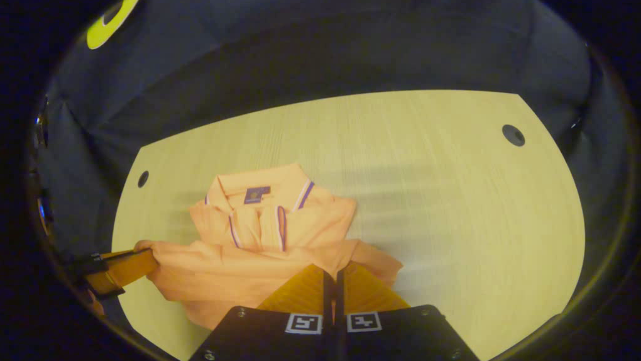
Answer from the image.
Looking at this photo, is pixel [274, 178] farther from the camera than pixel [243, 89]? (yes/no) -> No.
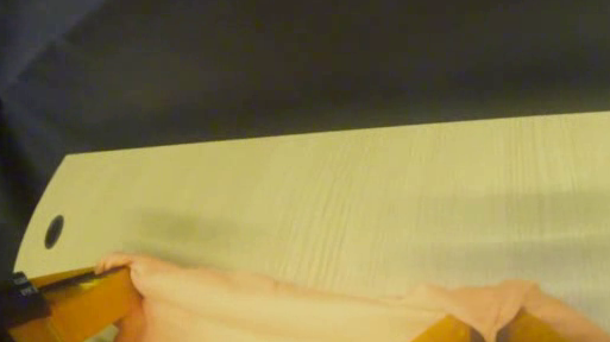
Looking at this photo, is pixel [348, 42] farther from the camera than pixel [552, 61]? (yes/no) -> Yes.
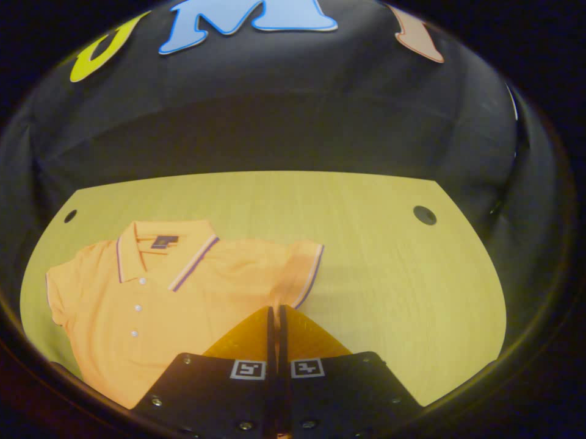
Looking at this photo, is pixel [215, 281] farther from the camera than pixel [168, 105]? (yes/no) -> No.
